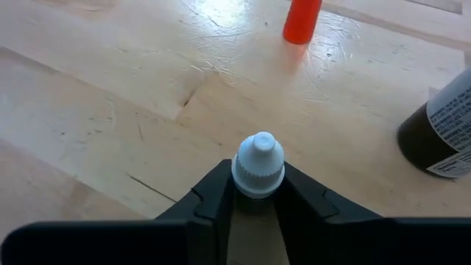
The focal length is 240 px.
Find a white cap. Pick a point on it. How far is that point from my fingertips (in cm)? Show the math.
Where the fingertips would meet: at (257, 172), depth ≈ 10.9 cm
White cap: at (259, 158), depth ≈ 8.4 cm
Forward = object depth - fingertip depth = 8.4 - 10.9 = -2.5 cm
Right of the fingertips ≈ -0.2 cm
Down from the fingertips ≈ -0.9 cm
Distance = √(forward² + right² + down²) = √((-2.5)² + (-0.2)² + (-0.9)²) = 2.7 cm
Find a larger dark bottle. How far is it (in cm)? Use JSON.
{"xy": [434, 133], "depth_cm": 10.2}
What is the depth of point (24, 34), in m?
0.148
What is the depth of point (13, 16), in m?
0.156
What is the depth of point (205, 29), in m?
0.154
